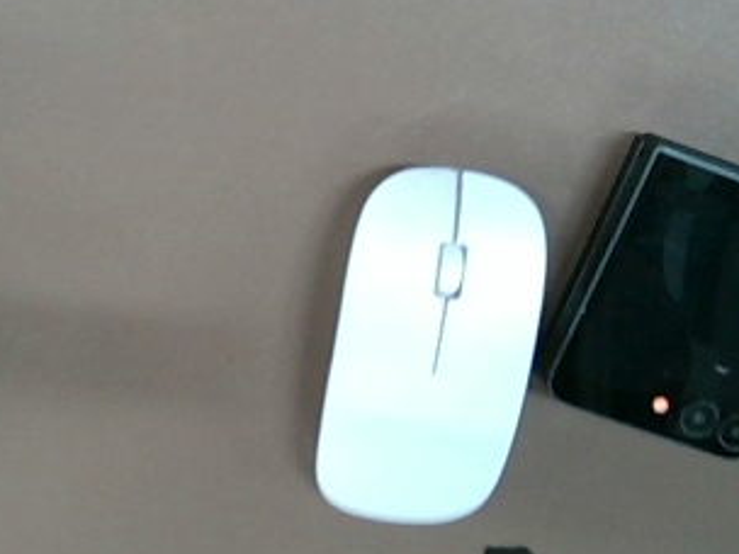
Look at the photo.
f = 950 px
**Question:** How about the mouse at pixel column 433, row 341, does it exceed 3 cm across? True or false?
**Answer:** True

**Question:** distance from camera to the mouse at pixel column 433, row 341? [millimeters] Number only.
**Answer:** 267

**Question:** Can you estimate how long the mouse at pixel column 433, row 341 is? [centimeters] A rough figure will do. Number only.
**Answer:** 11

